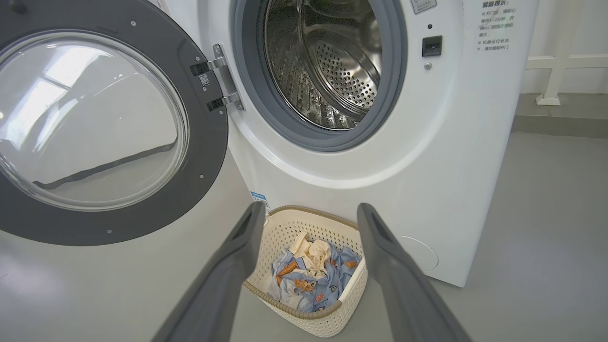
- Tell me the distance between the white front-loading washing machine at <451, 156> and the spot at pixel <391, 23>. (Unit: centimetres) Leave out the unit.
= 18.8
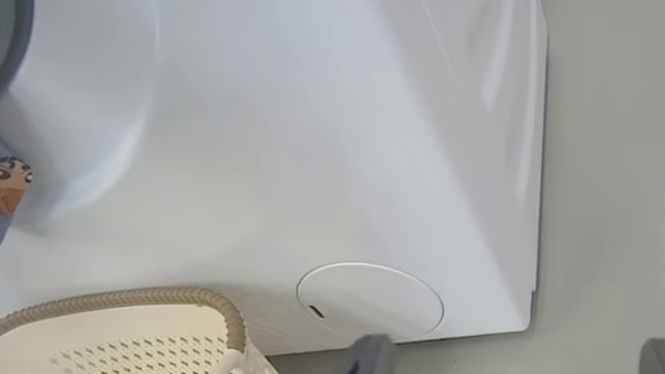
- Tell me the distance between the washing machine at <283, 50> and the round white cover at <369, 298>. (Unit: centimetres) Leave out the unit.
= 20.5
